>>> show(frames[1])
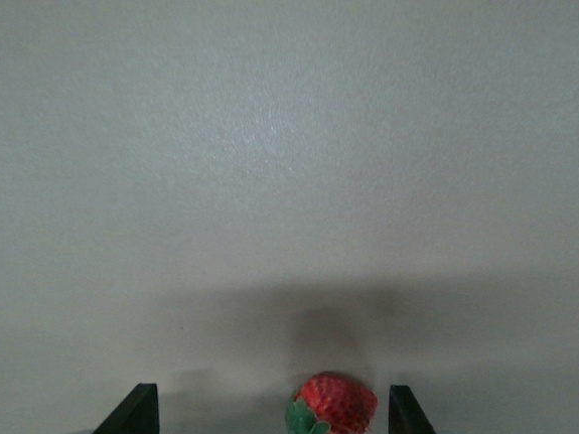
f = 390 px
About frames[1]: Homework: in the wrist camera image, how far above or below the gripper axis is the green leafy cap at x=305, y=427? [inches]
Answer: down by 0.3
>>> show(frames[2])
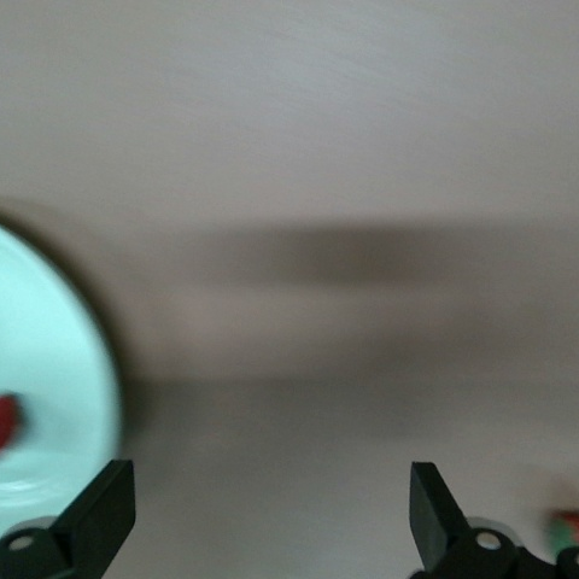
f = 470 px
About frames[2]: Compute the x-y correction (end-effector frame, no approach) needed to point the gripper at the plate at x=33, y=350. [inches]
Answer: left by 5.3; up by 1.0
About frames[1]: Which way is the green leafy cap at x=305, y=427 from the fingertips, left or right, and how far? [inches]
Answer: right by 0.5
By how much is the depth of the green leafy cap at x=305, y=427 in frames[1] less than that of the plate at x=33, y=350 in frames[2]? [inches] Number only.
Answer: 3.9
